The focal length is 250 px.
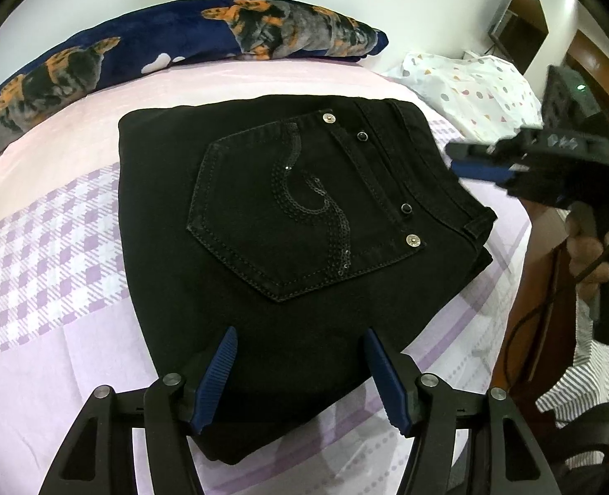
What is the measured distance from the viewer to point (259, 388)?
4.00 inches

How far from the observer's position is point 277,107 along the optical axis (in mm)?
166

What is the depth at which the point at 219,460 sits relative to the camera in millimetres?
84

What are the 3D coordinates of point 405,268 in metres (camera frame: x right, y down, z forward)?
(0.061, 0.012, 0.144)

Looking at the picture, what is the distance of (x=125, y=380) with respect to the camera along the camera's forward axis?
9.7 cm

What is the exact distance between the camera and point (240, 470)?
85mm

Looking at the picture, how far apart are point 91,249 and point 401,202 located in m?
0.22

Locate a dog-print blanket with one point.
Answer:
(174, 37)

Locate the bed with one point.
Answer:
(50,239)

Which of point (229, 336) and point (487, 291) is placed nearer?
point (229, 336)

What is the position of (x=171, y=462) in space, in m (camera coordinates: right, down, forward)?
(-0.030, 0.048, 0.035)

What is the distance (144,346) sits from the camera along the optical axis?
0.11m

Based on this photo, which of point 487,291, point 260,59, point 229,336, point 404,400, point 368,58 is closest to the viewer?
point 404,400

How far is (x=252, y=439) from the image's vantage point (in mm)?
92

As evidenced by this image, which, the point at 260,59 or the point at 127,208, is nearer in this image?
the point at 127,208

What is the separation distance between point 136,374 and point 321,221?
0.445 ft

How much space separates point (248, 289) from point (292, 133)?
0.11m

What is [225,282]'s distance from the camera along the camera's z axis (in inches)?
4.74

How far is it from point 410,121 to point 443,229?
0.10 meters

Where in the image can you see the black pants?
(298, 252)
